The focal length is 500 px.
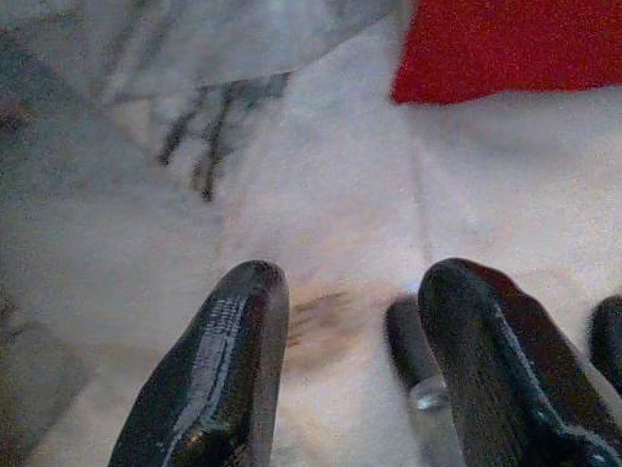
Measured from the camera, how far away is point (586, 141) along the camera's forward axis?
2.069 feet

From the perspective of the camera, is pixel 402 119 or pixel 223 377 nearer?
pixel 223 377

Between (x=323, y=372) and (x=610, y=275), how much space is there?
39.1 cm

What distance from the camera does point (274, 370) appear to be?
83 millimetres

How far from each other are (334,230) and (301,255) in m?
0.055

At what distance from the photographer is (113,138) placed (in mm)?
693

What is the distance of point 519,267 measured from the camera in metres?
0.632

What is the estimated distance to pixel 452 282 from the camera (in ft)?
0.291

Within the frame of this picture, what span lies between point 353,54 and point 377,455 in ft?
1.742

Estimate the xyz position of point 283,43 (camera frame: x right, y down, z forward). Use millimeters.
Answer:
(-37, -255, 673)

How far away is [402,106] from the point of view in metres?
0.652

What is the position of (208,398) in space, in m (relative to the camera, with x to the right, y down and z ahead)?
(-0.012, 0.020, 0.060)

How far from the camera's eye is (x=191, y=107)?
26.86 inches

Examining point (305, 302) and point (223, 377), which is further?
point (305, 302)

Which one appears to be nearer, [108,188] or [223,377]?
[223,377]

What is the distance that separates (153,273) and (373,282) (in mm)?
298

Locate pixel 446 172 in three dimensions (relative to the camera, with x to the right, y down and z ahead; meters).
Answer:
(0.176, -0.079, 0.644)

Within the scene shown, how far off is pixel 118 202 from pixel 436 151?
17.14 inches

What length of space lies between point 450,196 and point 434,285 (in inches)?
22.41

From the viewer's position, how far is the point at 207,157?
677 millimetres

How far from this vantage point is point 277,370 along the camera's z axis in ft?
0.277
